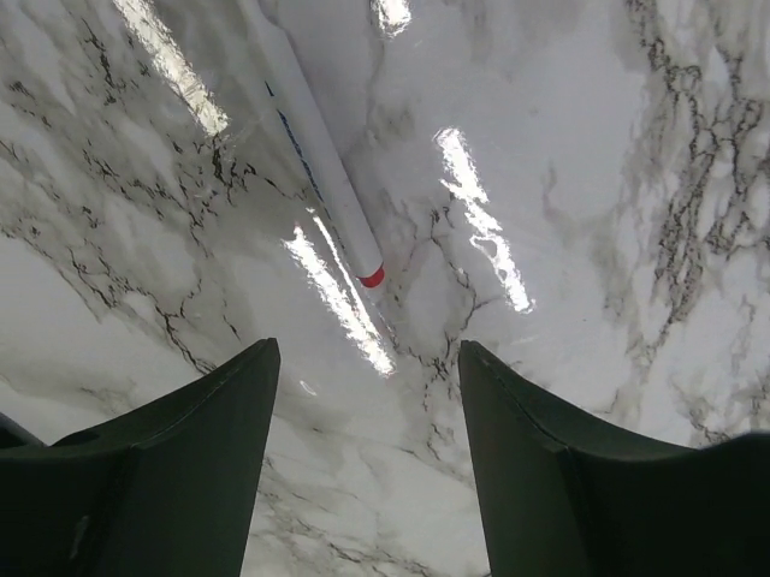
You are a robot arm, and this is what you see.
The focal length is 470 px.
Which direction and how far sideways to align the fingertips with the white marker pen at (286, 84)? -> I'd say 3 cm to the left.
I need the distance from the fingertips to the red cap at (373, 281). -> Roughly 5 cm.
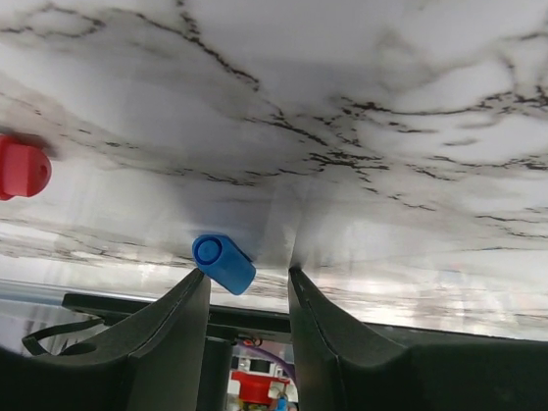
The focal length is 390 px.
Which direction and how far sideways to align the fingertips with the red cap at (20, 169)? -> I'd say 4 cm to the left.
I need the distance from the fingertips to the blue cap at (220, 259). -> Roughly 3 cm.
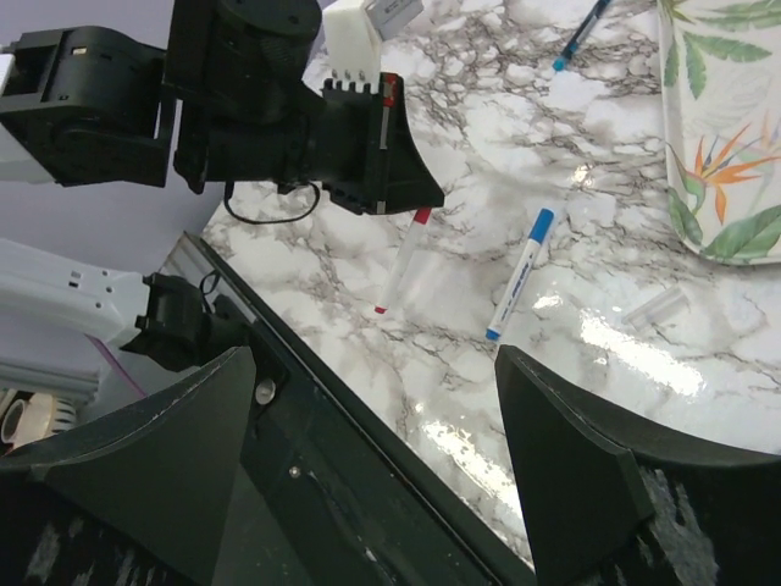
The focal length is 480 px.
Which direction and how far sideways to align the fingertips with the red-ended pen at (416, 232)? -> I'd say 3 cm to the right.
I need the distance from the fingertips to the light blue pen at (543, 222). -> Roughly 31 cm.
